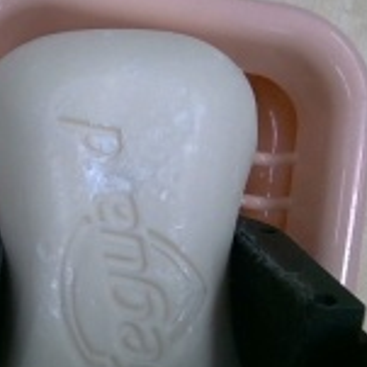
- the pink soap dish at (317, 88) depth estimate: 11.3 cm
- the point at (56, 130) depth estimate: 7.4 cm
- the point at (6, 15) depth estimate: 10.0 cm
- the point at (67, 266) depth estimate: 7.0 cm
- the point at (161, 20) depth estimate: 10.8 cm
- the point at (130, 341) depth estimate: 7.0 cm
